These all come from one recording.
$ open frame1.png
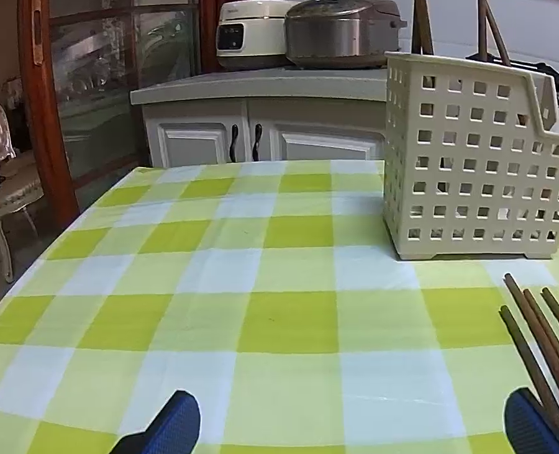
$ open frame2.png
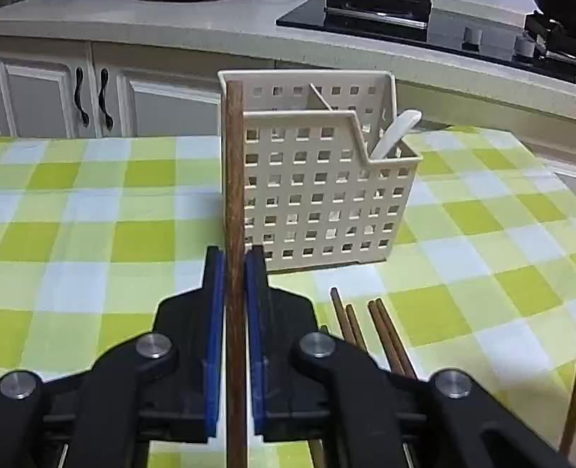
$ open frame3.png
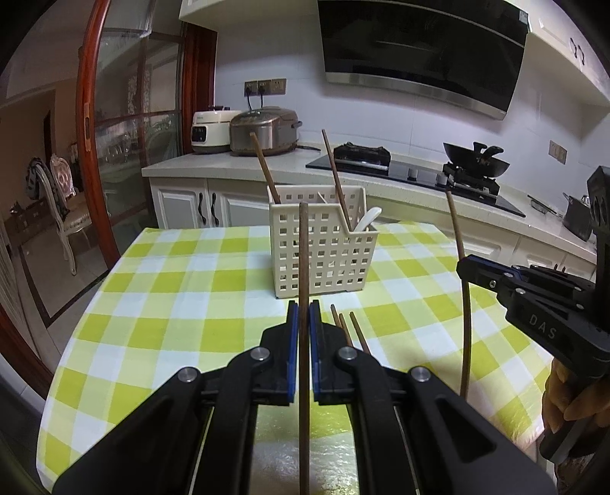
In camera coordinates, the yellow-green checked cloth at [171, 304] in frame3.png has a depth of 31.2 cm.
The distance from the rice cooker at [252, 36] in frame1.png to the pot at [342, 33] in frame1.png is 30.7 cm.
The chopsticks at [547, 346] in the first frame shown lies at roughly 17.3 cm from the camera.
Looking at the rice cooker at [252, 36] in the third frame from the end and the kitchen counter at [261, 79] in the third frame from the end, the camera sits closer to the kitchen counter.
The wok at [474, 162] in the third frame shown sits 63.2 cm from the camera.
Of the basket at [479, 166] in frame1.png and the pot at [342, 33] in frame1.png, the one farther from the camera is the pot.
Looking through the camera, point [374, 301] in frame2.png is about 34.7 cm away.
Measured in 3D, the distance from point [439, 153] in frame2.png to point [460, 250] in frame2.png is 19.8 cm.
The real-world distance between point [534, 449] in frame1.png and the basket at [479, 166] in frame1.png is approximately 20.0 cm.
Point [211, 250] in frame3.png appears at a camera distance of 44.7 cm.
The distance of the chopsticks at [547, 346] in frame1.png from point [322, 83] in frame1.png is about 61.8 cm.
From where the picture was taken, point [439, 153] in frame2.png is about 56.2 cm away.
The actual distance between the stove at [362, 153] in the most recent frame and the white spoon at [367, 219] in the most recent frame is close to 56.6 cm.
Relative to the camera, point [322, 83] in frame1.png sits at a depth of 68.5 cm.
